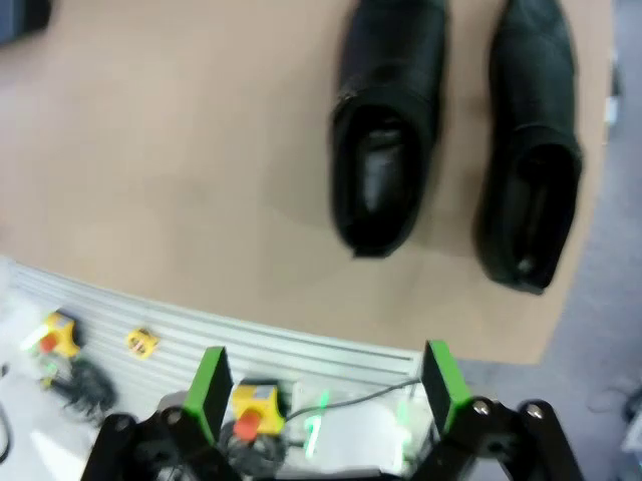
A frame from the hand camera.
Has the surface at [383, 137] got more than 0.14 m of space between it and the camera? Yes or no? yes
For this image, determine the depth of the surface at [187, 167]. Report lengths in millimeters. Looks like 365 mm.
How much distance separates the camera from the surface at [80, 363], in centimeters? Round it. Close to 71 cm.
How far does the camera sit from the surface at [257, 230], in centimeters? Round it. Depth: 37 cm.
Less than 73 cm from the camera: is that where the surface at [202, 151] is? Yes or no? yes
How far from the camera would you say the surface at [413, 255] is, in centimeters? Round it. It's about 35 cm away.
